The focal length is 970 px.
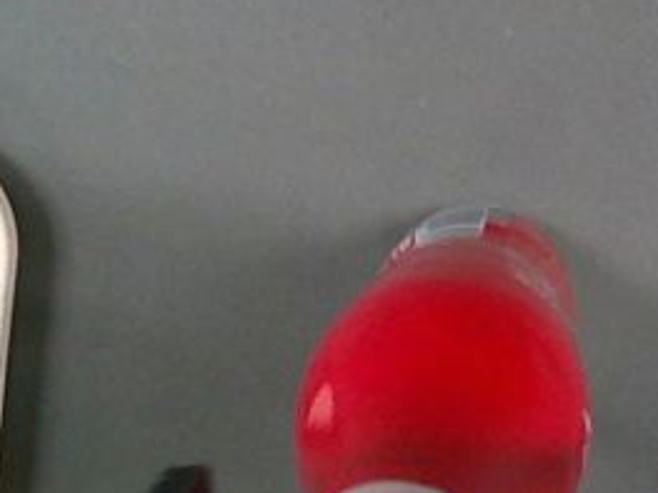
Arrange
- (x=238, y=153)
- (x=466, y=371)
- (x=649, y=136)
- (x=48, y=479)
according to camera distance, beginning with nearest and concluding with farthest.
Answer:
(x=466, y=371) → (x=649, y=136) → (x=238, y=153) → (x=48, y=479)

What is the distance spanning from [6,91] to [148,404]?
0.10 meters

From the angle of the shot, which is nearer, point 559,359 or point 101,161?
point 559,359

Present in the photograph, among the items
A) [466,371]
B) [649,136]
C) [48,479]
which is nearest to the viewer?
[466,371]

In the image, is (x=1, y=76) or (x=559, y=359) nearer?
(x=559, y=359)

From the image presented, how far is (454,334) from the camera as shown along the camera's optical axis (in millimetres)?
159

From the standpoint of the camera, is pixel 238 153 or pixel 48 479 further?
pixel 48 479

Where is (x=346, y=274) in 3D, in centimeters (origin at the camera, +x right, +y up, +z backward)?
(0.6, -0.8, -28.8)

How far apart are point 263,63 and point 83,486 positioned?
0.459 ft

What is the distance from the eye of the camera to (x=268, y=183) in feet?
0.94

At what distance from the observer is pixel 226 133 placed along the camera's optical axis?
0.29m

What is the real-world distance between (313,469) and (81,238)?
165 mm

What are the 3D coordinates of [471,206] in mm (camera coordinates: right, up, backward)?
(42, 12, -278)

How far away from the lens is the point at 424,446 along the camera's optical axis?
14.0cm

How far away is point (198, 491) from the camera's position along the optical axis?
0.15m

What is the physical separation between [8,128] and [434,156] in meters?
0.12

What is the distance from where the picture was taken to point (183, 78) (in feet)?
0.94

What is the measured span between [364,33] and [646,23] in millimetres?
81

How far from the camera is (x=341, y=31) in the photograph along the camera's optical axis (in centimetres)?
27.6

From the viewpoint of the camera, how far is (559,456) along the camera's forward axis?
15.4 centimetres

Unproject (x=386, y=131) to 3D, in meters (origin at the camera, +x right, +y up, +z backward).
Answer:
(0.017, 0.033, -0.279)

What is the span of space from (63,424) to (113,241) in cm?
5.8

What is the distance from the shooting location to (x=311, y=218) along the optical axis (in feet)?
0.94
